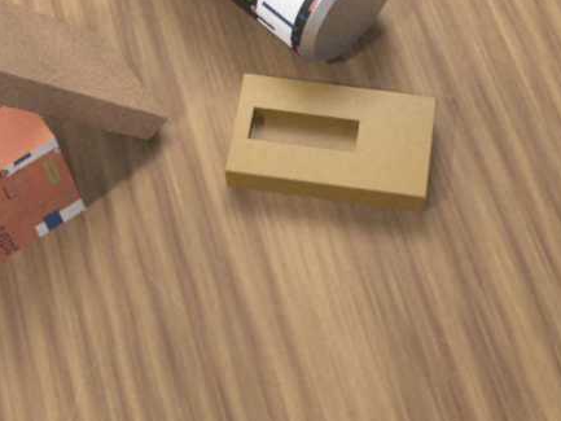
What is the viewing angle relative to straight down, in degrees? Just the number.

24

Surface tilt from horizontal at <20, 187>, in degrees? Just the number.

90

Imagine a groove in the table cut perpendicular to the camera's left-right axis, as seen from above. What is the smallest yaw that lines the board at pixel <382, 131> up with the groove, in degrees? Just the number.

79

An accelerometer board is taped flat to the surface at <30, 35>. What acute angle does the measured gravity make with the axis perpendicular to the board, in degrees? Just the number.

59

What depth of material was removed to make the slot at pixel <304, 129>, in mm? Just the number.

9

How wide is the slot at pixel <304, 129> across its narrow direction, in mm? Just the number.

17

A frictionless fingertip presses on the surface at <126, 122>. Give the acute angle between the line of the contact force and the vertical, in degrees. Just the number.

90

